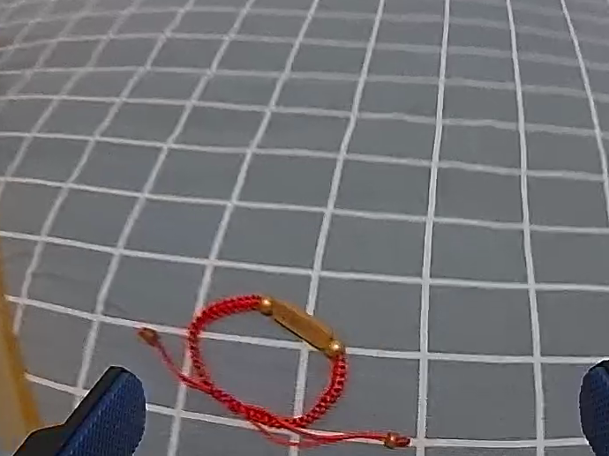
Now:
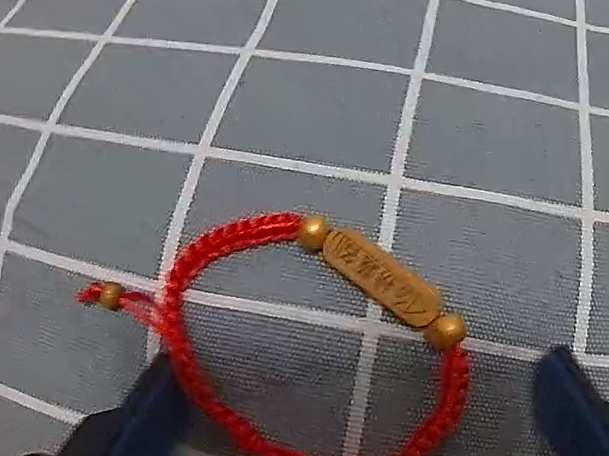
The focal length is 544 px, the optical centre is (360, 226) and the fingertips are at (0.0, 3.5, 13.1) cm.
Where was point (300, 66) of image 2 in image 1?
[262, 211]
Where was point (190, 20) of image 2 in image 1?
[195, 184]
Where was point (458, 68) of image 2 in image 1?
[353, 204]
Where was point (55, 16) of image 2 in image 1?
[106, 177]
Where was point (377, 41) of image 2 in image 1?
[306, 192]
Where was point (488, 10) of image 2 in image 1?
[374, 163]
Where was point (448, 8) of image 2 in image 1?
[349, 165]
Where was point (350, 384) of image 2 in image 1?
[294, 375]
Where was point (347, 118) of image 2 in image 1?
[288, 240]
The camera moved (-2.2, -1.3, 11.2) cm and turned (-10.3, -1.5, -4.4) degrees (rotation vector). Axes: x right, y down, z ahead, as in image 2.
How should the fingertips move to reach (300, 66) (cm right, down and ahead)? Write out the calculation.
Match in image 1: (262, 211)
Lens distortion: too large to triangulate
Depth by eye ~ 14.7 cm
Right of the camera ~ -1.7 cm
Down from the camera ~ -4.5 cm
From the fingertips = (right, down, depth) - fingertips = (-1.7, -4.5, 14.7) - (0.0, 3.5, 13.1) = (-1.7, -8.0, 1.6) cm
Would the fingertips close on that exact spot? no
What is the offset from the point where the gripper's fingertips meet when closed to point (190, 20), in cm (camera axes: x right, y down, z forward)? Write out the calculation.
Match in image 1: (195, 184)
Lens distortion: too large to triangulate
Depth by eye ~ 15.5 cm
Right of the camera ~ -5.3 cm
Down from the camera ~ -6.4 cm
From the fingertips = (right, down, depth) - fingertips = (-5.3, -6.4, 15.5) - (0.0, 3.5, 13.1) = (-5.3, -9.9, 2.4) cm
Would the fingertips close on that exact spot? no
